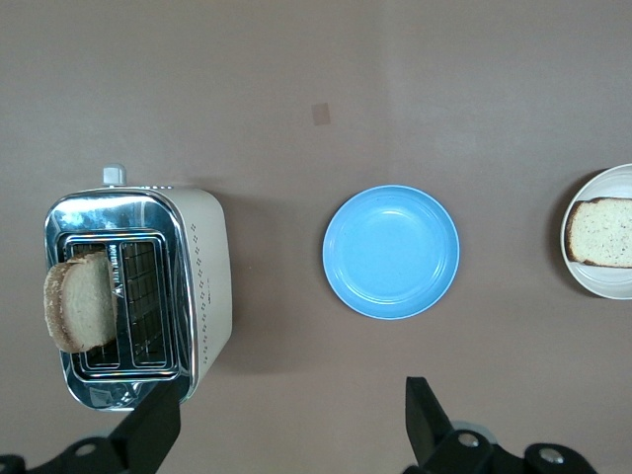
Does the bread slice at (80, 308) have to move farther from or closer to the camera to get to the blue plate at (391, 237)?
Farther.
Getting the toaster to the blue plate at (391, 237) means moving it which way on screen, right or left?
Right.
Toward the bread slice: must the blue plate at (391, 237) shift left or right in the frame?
Left.
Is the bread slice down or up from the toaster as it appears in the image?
Down.
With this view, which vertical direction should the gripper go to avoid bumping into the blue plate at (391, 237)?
Down.
